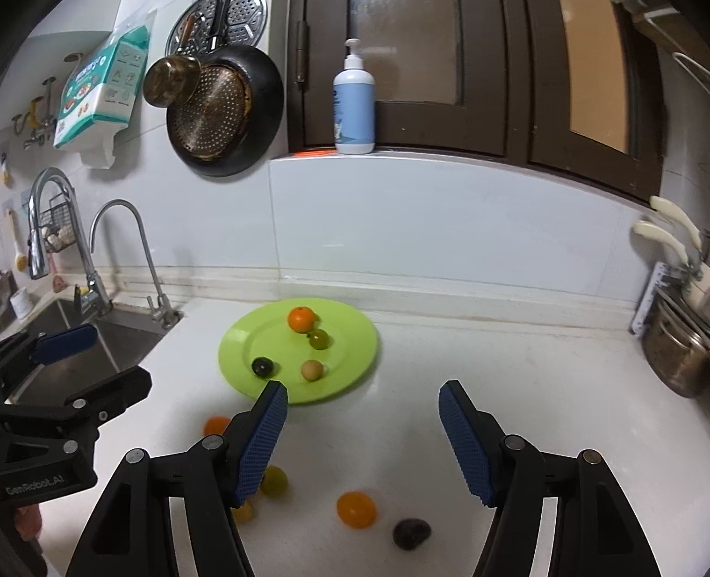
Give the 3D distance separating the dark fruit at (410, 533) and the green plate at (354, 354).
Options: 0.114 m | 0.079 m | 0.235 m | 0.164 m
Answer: 0.235 m
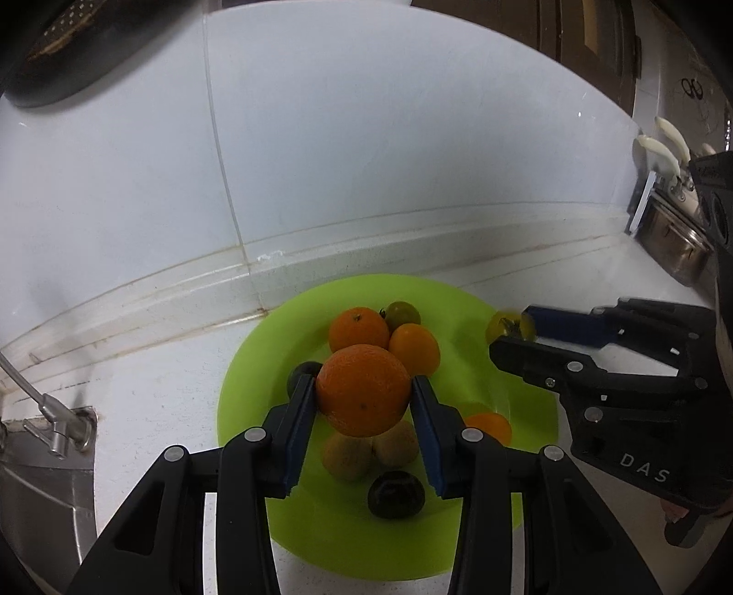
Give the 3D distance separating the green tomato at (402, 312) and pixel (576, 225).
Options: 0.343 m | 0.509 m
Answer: 0.343 m
